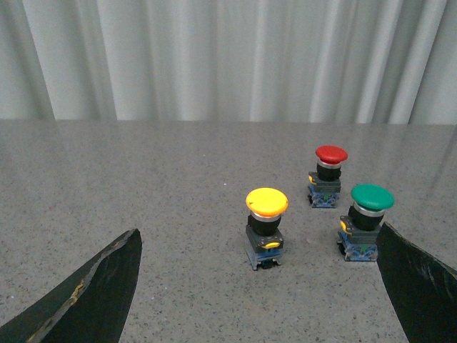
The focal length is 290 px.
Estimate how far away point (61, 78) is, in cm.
63.4
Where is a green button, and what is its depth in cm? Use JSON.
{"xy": [372, 196], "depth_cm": 26.3}
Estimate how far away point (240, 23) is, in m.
0.589
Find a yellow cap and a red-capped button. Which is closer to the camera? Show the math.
Yellow cap: pixel (265, 201), depth ≈ 25.9 cm
Red-capped button: pixel (330, 153), depth ≈ 34.4 cm
Depths: 25.9 < 34.4
Closer: yellow cap
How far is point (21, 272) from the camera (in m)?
0.277
